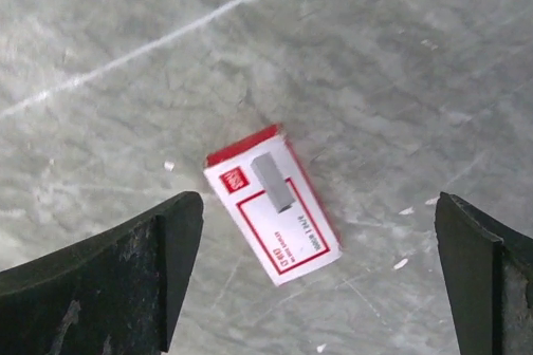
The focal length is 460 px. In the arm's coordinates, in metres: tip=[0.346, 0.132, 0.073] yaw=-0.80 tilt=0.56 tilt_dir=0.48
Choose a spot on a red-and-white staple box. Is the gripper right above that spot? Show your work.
Red-and-white staple box: pixel (256, 176)
Where the gripper would land: (297, 136)
Error right in the picture ≈ -0.019 m
Error up in the picture ≈ -0.012 m
Picture right, in the arm's axes = (cos(yaw), sin(yaw)) = (cos(-0.80), sin(-0.80)) = (0.697, -0.717)
Picture up, in the arm's axes = (-sin(yaw), cos(yaw)) = (0.717, 0.697)
Move = error right × picture right + error up × picture up = -0.019 × (0.697, -0.717) + (-0.012) × (0.717, 0.697) = (-0.022, 0.005) m
New position = tip + move = (0.346, 0.132) + (-0.022, 0.005) = (0.324, 0.137) m
Length of the move = √((-0.022)² + 0.005²) = 0.023 m
Lined up (within 0.02 m)? 0.023 ≥ 0.02, so no
